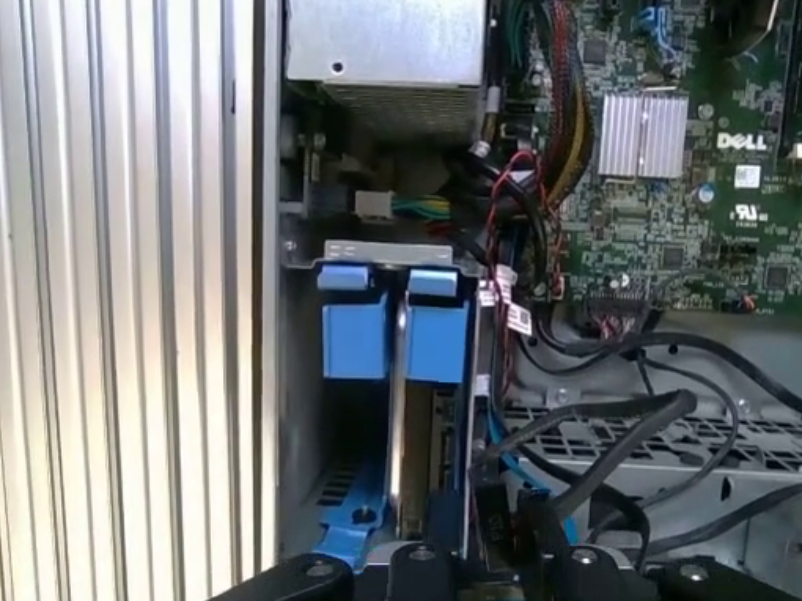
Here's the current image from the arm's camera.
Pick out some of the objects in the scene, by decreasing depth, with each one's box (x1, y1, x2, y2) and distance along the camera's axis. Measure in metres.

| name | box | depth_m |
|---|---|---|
| black cable | [440, 151, 549, 283] | 0.320 |
| blue cable | [638, 6, 676, 60] | 0.312 |
| black cable | [443, 228, 489, 267] | 0.291 |
| black cable | [588, 359, 741, 543] | 0.277 |
| black cable | [519, 445, 651, 573] | 0.276 |
| red wire | [549, 0, 568, 159] | 0.261 |

